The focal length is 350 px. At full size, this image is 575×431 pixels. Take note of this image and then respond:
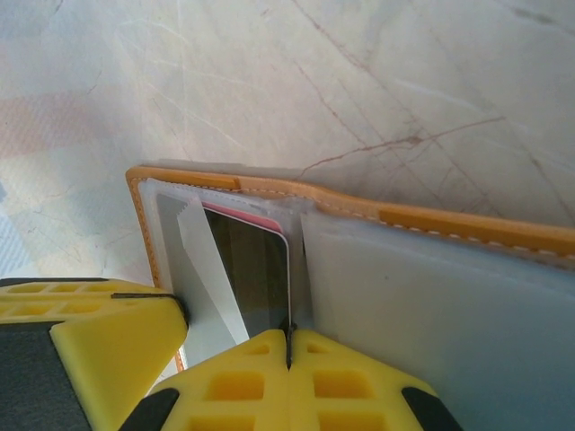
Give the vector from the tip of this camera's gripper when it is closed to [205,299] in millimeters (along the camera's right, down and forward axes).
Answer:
(-27, -8, 22)

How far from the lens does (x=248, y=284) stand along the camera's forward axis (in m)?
0.097

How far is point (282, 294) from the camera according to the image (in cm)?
8.9

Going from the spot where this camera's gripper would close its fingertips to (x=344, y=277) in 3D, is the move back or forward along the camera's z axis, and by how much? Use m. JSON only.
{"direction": "back", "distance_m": 0.019}

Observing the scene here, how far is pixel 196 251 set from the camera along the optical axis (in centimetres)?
10.9

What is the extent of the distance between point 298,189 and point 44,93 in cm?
13.5

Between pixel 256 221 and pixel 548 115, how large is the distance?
0.194ft

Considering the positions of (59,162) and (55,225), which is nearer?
(59,162)

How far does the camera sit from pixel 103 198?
15.5cm

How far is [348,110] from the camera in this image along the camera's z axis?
2.76 inches

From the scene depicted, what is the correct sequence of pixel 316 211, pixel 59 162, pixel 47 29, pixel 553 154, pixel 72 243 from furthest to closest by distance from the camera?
pixel 72 243 > pixel 59 162 > pixel 47 29 > pixel 316 211 > pixel 553 154

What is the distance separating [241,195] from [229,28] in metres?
0.039

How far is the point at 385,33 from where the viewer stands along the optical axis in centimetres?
6.0

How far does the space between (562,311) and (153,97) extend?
0.109 metres

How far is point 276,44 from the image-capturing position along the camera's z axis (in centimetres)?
7.4

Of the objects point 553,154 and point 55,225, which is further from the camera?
point 55,225

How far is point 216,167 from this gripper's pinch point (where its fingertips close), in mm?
54

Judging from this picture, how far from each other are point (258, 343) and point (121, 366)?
4.6 cm

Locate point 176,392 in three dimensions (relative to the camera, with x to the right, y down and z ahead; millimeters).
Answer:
(-19, 31, 62)

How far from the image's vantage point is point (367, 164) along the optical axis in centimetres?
7.2

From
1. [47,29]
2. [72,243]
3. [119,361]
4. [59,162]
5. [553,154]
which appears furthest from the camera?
[72,243]

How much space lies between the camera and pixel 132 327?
104 millimetres

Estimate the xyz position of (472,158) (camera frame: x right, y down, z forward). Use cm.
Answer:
(3.2, -1.0, 6.0)

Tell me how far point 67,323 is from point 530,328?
0.101 metres

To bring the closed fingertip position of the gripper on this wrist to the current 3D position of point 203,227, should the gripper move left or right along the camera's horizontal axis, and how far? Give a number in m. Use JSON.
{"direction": "left", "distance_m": 0.024}

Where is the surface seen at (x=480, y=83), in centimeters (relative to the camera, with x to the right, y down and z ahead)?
(3.1, -2.1, 5.5)
